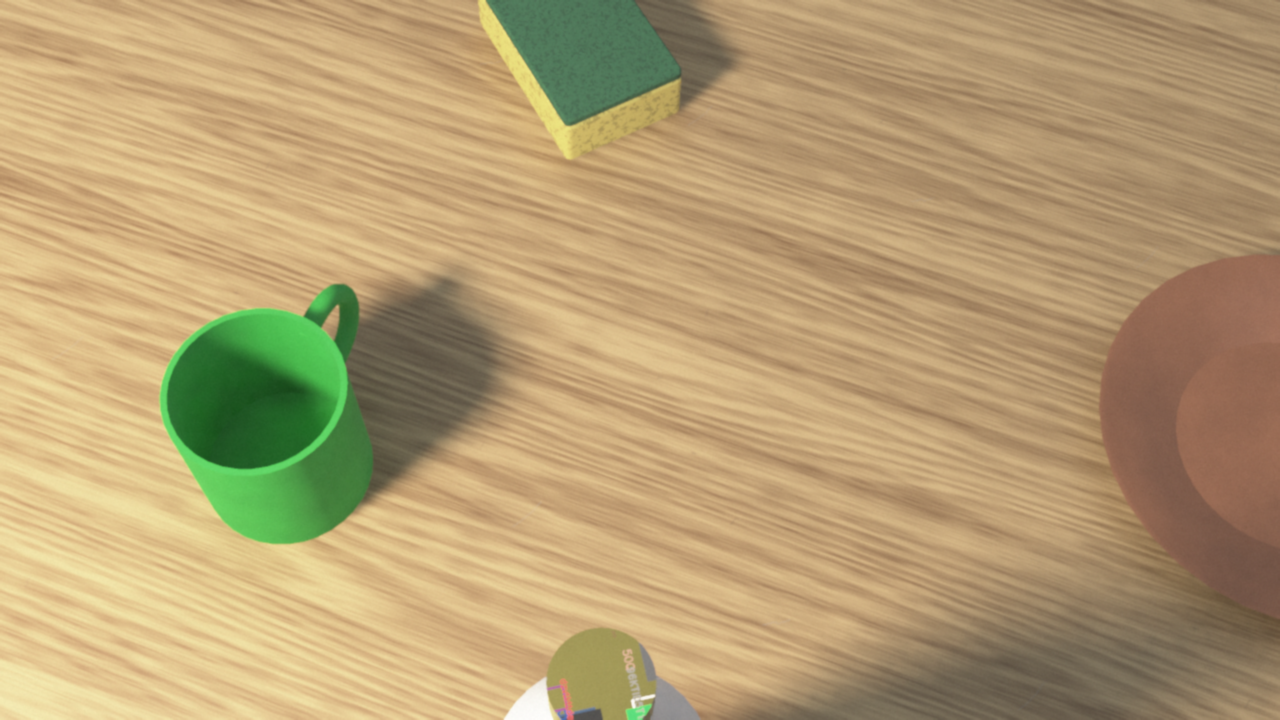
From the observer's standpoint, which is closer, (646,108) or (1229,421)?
(1229,421)

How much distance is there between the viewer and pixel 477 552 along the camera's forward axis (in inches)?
29.84

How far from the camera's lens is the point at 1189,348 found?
0.806 metres

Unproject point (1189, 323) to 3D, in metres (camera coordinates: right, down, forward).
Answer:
(0.283, -0.019, 0.808)

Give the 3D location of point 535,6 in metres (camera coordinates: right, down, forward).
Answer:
(-0.057, -0.194, 0.860)

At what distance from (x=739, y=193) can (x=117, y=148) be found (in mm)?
341

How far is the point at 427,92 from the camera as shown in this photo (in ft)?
2.883

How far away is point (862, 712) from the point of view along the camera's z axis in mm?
727

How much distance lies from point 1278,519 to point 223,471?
1.648 feet

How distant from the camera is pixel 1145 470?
0.769m

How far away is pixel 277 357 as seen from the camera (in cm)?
75.5

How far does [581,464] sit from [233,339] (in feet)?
0.585

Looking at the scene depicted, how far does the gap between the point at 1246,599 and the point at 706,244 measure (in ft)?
1.050

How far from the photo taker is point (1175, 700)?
0.732 metres

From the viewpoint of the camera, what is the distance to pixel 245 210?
842mm

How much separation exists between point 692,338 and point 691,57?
0.591 feet

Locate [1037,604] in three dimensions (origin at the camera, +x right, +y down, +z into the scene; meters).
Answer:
(0.190, 0.117, 0.752)

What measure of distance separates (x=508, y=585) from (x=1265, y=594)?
1.172ft

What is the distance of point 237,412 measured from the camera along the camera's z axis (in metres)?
0.784
